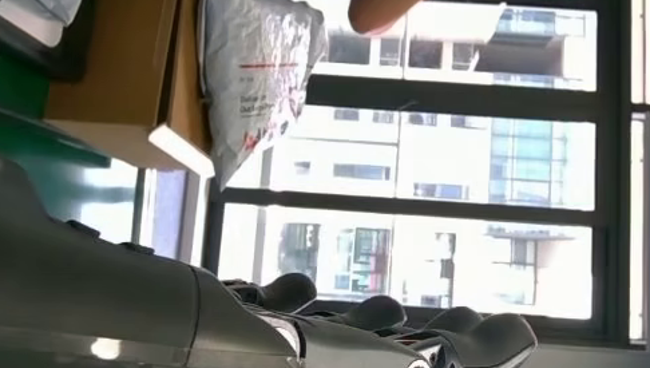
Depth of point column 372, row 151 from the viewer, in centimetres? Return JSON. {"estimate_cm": 344}
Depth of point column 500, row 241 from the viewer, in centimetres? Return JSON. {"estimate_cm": 324}
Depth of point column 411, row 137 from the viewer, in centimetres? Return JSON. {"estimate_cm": 340}
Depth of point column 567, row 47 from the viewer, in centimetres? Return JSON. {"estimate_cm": 319}
